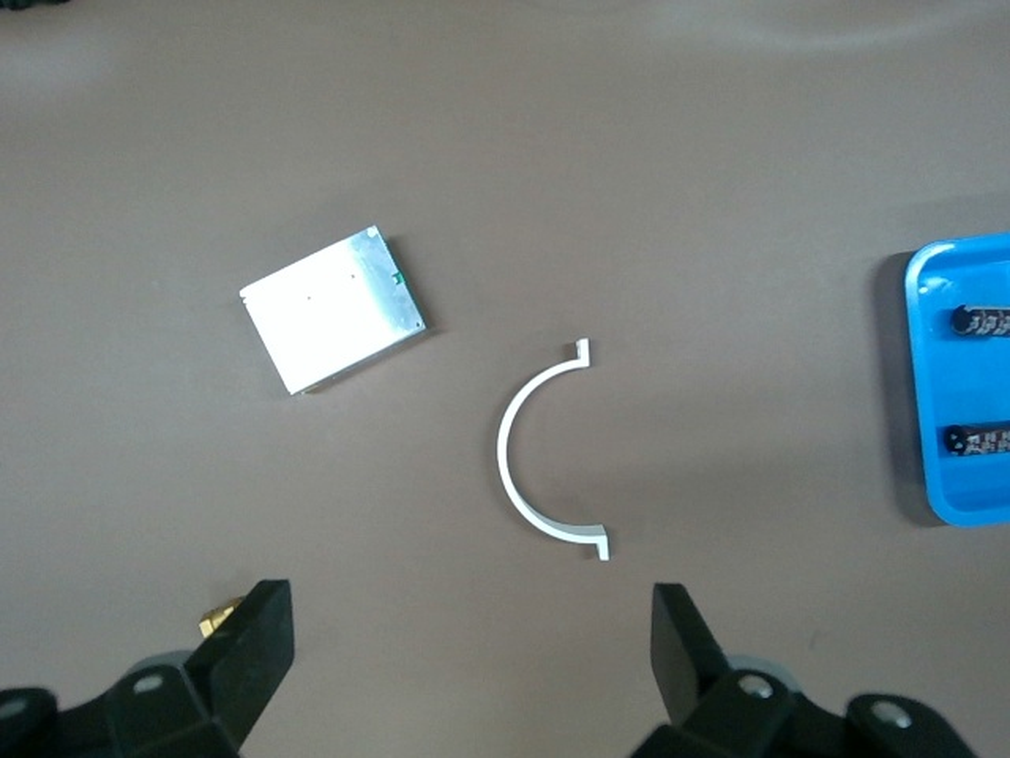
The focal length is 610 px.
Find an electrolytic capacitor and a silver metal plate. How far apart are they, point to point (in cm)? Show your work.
Electrolytic capacitor: at (969, 319), depth ≈ 56.0 cm
Silver metal plate: at (338, 307), depth ≈ 52.2 cm
Gap in the image plane ≈ 57.1 cm
Depth gap = 56.0 − 52.2 = 3.8 cm
Straight-line distance = √(gap in the image plane² + depth gap²) = √(57.1² + 3.8²) = 57.2 cm
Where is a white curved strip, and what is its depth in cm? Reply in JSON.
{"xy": [584, 536], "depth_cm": 55.1}
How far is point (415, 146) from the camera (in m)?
0.561
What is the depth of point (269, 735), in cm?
56.2
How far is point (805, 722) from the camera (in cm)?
10.1
